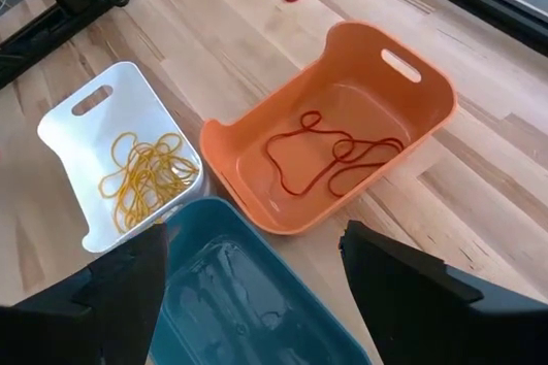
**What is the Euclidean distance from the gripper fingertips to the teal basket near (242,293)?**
approx. 0.245 m

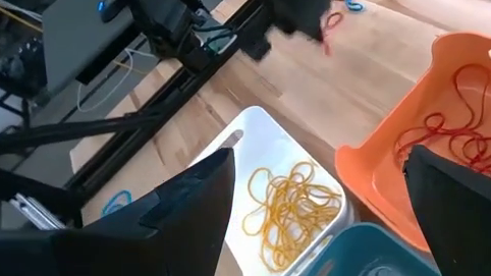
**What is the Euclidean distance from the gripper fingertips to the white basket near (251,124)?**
approx. 0.341 m

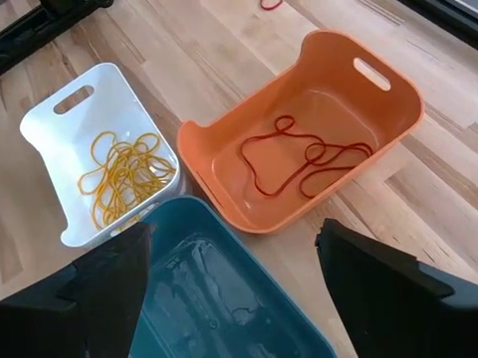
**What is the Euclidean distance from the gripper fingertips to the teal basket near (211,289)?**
approx. 0.246 m

